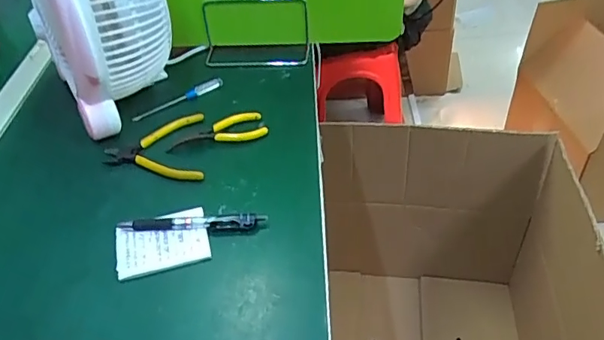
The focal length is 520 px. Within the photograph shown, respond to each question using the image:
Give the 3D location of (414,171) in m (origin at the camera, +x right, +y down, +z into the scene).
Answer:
(0.222, 0.002, 1.024)

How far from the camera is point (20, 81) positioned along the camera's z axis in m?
0.690

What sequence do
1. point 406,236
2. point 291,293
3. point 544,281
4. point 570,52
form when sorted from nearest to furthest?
point 291,293
point 544,281
point 406,236
point 570,52

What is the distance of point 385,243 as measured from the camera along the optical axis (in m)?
1.187

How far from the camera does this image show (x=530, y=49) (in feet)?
4.331

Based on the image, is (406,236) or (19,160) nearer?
(19,160)

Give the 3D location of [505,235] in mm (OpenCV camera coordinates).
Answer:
(443, 141, 1122)

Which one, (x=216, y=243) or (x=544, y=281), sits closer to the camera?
(x=216, y=243)

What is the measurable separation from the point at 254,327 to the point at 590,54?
124.7cm

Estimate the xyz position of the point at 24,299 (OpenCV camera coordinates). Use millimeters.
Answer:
(-256, 119, 478)

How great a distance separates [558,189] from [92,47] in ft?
2.527

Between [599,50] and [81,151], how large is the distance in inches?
50.03

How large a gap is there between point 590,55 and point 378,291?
31.89 inches

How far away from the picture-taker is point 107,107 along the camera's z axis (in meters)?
0.600

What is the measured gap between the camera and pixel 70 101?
0.674 metres

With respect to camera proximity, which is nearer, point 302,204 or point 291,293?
point 291,293

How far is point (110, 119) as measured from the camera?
1.993 ft

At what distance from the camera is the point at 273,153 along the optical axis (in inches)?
23.35

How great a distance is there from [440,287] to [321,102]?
1.922 feet

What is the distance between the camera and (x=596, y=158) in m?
1.157

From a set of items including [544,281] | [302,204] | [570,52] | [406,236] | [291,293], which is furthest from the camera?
[570,52]

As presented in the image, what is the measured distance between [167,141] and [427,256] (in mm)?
769

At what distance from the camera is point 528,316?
38.05 inches
